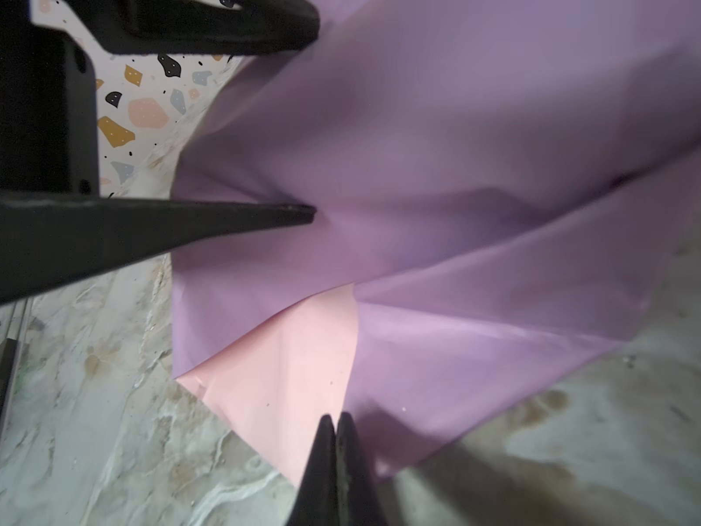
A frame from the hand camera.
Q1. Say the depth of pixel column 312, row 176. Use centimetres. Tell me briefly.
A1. Pixel column 312, row 176 is at a depth of 9.1 cm.

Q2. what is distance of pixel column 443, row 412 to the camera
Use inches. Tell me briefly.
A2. From the lens, pixel column 443, row 412 is about 3.6 in away.

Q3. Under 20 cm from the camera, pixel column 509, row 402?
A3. Yes.

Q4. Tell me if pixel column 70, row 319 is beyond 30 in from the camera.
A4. No.

